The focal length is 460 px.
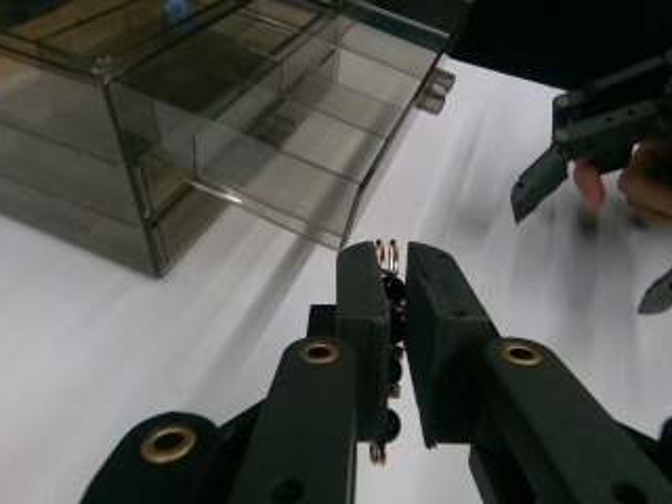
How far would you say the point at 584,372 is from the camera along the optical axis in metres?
0.219

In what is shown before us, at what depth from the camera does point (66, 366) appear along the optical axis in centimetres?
19.3

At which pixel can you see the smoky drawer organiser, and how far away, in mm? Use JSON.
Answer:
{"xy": [221, 127], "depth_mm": 154}

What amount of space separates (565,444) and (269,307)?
0.597 feet

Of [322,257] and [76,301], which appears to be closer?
[76,301]

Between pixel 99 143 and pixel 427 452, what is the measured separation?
0.177m

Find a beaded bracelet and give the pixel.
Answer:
[393,288]

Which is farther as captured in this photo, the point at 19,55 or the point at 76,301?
the point at 76,301

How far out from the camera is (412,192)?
0.294 metres

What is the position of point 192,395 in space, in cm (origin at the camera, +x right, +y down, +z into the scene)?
(-5.9, 6.0, 19.1)

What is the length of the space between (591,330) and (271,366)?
16.7 centimetres

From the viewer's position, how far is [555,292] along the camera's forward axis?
25.1cm

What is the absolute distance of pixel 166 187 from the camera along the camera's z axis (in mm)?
206

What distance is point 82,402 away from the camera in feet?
0.604

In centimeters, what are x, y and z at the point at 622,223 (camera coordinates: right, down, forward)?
(19.3, -1.9, 29.9)

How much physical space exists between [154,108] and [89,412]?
0.394 feet

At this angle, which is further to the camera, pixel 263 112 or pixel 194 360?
pixel 263 112

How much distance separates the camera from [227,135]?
0.155 metres

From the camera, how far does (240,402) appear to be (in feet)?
0.628
